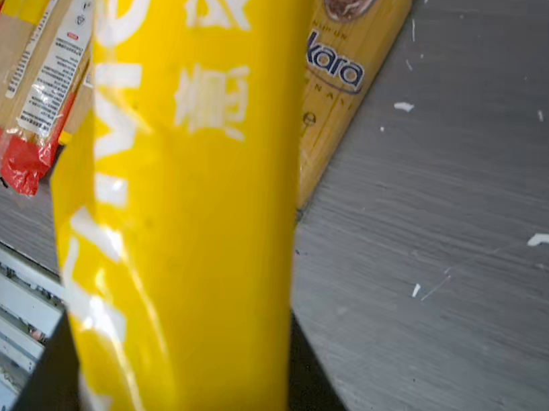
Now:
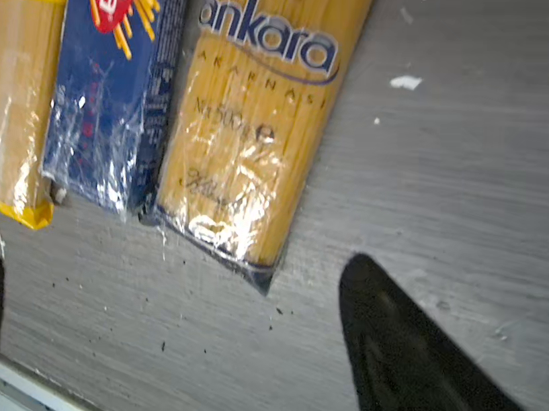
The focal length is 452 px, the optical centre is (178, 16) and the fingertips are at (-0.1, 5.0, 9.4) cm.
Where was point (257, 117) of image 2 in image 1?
[305, 107]
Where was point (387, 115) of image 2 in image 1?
[389, 126]
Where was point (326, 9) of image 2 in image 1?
[360, 48]
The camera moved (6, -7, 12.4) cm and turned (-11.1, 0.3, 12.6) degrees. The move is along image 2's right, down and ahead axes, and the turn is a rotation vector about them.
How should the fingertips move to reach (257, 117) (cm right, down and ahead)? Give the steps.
Same point in image 1: (305, 107)
Lens distortion: small
Corrected for the turn = (305, 107) rotated by (11.1, -0.3, -12.6) degrees = (308, -10)
Parallax in y = -10 - 117 = -127 px
Pixels from centre = -10 - 16 = -26 px
Depth = (focal length * move down - pixels from centre * move ahead) / parallax = (452 * (-7) - (-26) * 12.4) / (-127) = (-3164 - (-322.4)) / (-127) = -2841.6 / (-127) = 22.4 cm
Right of the camera: about 3.9 cm
Down from the camera: about 4.7 cm
From the fingertips = (right, down, depth) - fingertips = (3.9, 4.7, 22.4) - (-0.1, 5.0, 9.4) = (4.0, -0.3, 13.0) cm
If I closed now, would that point be between the fingertips? no
